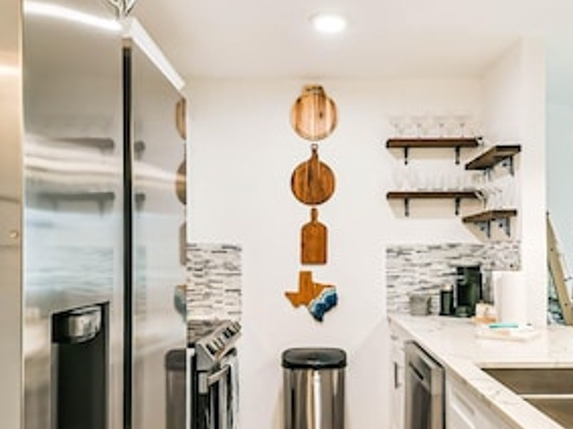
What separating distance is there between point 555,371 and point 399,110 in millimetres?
2318

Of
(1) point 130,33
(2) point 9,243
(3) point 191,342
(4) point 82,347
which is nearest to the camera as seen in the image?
(2) point 9,243

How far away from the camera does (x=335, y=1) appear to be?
2.73m

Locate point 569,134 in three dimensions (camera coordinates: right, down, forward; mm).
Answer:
(2455, -675, 4744)

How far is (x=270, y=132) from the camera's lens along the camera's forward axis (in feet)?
12.9

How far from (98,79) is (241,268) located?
2758 millimetres

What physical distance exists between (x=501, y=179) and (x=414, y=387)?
1521 mm

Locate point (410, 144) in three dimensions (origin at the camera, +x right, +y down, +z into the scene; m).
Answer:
(0.83, -0.45, 3.73)

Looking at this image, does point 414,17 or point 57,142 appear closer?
point 57,142

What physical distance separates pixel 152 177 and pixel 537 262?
2295 mm

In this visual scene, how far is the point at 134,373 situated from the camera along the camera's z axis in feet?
4.37

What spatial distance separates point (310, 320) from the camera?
3.82 m

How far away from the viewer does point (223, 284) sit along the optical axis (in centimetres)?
387

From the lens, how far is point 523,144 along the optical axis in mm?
3019

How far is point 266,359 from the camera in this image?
3800mm

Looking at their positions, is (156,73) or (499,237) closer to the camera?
(156,73)

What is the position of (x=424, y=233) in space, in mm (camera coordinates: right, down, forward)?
(964, 144, 3819)

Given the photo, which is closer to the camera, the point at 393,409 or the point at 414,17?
the point at 414,17

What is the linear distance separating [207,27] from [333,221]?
4.85 feet

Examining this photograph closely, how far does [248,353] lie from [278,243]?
778mm

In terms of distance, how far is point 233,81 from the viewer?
3995 mm

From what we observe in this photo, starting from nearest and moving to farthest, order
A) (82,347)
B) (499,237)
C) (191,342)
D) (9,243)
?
(9,243), (82,347), (191,342), (499,237)

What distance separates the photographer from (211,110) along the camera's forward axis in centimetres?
399
